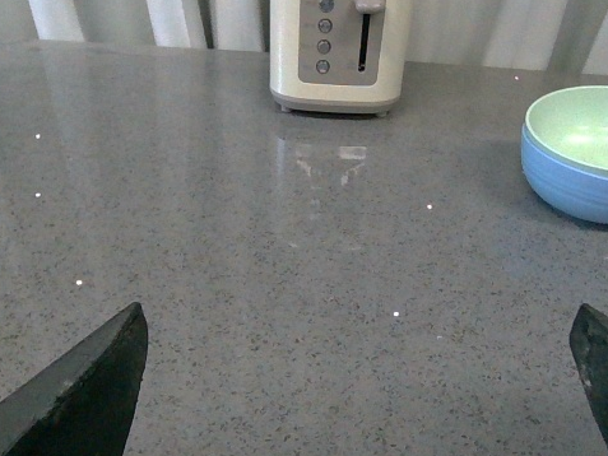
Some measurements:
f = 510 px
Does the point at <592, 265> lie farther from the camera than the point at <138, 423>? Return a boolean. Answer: true
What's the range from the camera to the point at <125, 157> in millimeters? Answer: 488 mm
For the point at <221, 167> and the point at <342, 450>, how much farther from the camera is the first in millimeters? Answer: 236 mm
